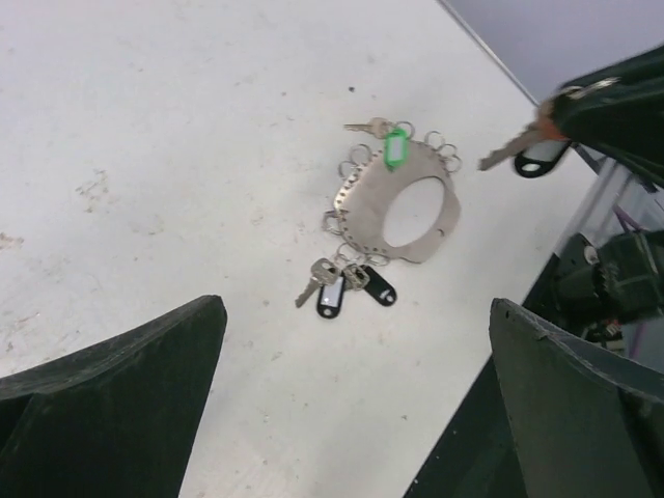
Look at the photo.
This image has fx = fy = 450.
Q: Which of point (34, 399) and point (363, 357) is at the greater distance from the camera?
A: point (363, 357)
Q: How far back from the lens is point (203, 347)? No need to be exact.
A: 0.13 meters
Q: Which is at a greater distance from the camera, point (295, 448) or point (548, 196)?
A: point (548, 196)
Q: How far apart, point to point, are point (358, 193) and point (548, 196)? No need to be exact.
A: 0.27 meters
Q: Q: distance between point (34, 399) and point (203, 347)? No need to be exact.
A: 0.06 meters
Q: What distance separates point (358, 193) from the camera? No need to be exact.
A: 0.45 meters
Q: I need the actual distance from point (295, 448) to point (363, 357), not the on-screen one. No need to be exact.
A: 0.09 meters
